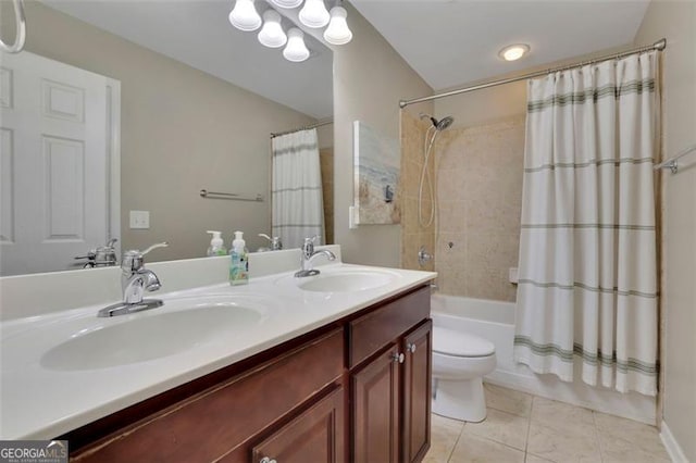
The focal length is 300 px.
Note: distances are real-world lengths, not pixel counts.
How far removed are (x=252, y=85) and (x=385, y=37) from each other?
1156mm

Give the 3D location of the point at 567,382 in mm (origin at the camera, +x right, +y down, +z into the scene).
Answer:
(1312, 902, 1780)

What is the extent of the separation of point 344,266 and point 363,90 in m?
1.04

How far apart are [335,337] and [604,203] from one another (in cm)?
176

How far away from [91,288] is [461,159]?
252cm

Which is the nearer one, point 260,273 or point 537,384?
point 260,273

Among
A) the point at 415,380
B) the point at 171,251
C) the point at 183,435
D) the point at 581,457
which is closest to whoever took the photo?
the point at 183,435

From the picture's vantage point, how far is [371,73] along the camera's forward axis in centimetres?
182

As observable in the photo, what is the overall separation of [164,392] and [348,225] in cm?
127

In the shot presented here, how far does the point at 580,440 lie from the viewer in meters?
1.47

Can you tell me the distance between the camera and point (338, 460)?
2.50 feet

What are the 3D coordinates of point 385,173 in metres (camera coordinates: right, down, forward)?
(0.24, -0.37, 1.87)

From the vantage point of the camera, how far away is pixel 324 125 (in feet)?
4.94

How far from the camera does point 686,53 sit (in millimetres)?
1252

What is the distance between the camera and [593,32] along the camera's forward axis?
182cm

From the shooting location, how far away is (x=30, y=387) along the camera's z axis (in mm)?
392

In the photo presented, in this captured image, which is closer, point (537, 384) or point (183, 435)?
point (183, 435)

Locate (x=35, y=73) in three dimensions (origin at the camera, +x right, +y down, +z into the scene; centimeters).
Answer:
(-75, -38, 71)

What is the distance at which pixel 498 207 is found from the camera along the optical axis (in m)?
2.37

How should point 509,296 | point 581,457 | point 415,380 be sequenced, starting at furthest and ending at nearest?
point 509,296 > point 581,457 > point 415,380

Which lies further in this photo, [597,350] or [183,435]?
[597,350]

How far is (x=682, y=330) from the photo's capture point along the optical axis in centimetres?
127

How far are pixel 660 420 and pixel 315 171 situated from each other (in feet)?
7.10
